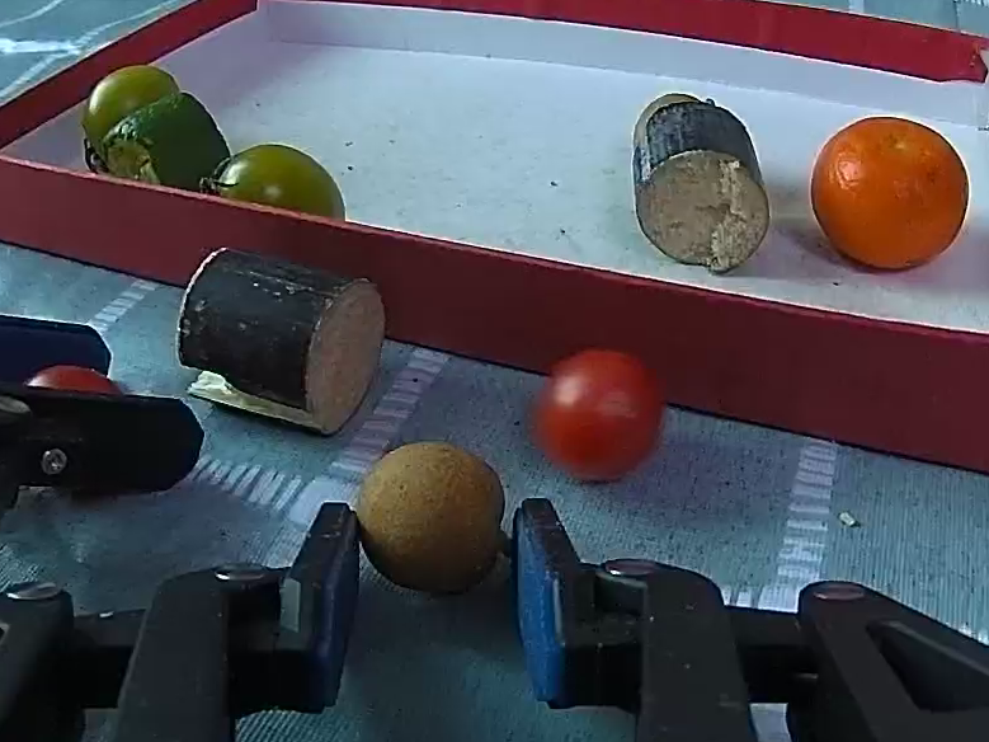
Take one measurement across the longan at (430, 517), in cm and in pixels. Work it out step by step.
Actual size ≈ 2.3 cm
Edge pixels: (430, 441), (430, 595)
Apparent size = 595 - 441 = 154 px
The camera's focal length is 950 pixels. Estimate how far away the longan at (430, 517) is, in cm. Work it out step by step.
Distance from the camera = focal length · actual size / apparent size = 950 · 2.3 / 154 = 14.2 cm
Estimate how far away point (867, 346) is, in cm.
16.8
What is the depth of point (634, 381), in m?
0.173
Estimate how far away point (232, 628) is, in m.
0.093
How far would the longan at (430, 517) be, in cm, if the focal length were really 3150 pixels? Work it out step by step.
Distance from the camera = focal length · actual size / apparent size = 3150 · 2.3 / 154 = 47.0 cm
